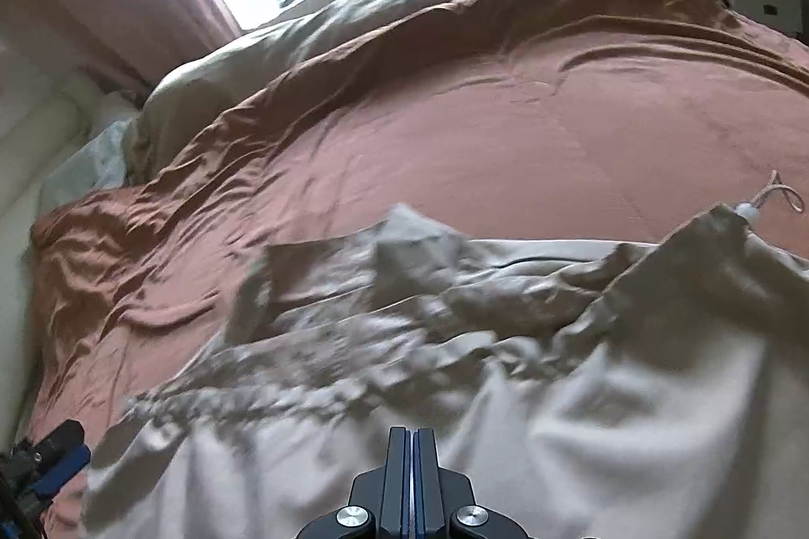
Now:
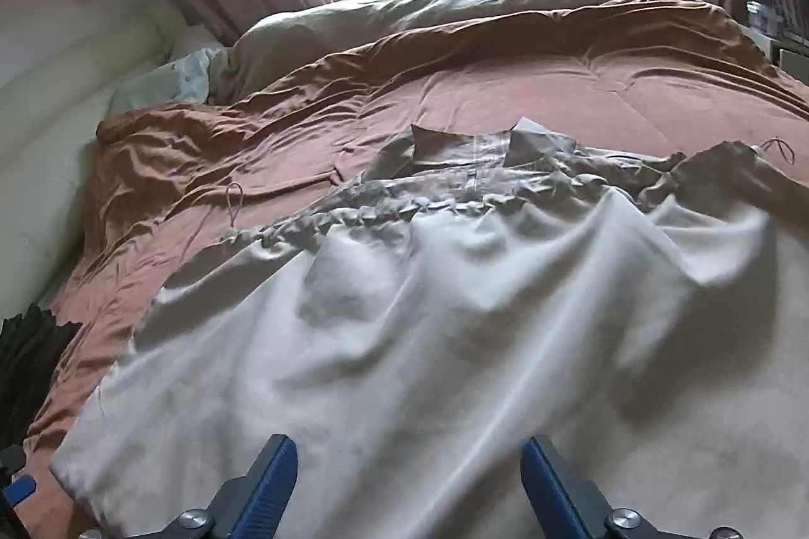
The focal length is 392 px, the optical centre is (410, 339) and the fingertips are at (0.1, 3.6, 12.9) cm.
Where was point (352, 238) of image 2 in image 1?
[217, 439]
